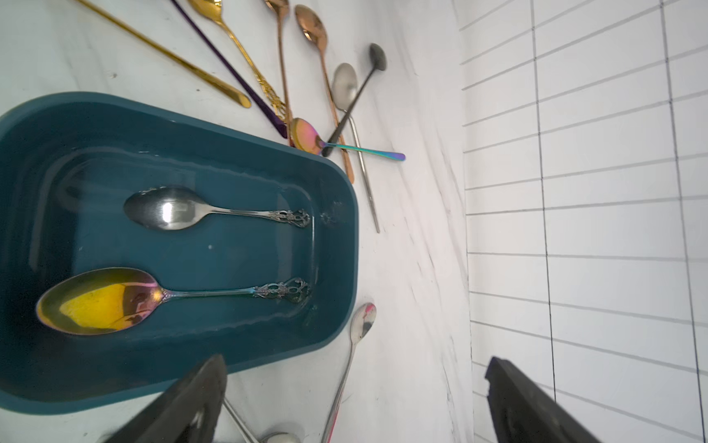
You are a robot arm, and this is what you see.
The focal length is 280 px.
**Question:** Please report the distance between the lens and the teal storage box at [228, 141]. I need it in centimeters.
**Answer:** About 21.2 centimetres

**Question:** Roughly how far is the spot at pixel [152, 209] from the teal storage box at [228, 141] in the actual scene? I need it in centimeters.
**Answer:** About 7.8 centimetres

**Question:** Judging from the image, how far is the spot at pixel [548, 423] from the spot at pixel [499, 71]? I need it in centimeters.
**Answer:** About 64.5 centimetres

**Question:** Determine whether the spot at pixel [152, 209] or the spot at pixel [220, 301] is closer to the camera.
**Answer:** The spot at pixel [152, 209]

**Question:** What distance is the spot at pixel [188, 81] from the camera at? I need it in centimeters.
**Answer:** About 24.8 centimetres

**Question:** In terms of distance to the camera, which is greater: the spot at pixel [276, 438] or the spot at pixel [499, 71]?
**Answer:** The spot at pixel [499, 71]

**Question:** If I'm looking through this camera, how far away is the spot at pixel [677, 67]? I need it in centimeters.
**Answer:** About 38.1 centimetres

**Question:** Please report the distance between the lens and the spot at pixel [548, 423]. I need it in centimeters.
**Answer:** About 7.0 centimetres

